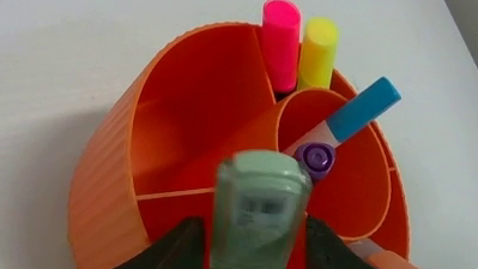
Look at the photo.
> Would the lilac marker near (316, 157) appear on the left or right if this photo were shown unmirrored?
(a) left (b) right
b
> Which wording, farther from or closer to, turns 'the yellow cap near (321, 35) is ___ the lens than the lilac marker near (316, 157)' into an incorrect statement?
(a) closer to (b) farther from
a
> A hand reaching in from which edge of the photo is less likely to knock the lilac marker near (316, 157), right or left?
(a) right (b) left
b
